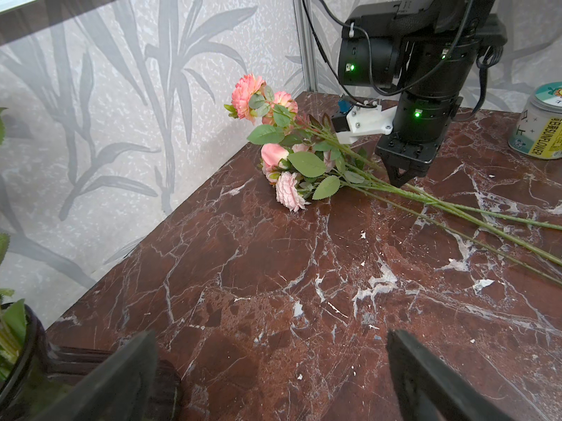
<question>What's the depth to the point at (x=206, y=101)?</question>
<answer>Around 0.557 m.</answer>
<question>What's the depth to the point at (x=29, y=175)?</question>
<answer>Around 0.359 m.</answer>
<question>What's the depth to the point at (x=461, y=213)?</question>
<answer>Around 0.383 m.</answer>
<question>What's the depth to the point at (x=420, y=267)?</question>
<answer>Around 0.350 m.</answer>
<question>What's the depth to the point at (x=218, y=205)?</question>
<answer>Around 0.525 m.</answer>
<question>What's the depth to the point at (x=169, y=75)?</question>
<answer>Around 0.479 m.</answer>
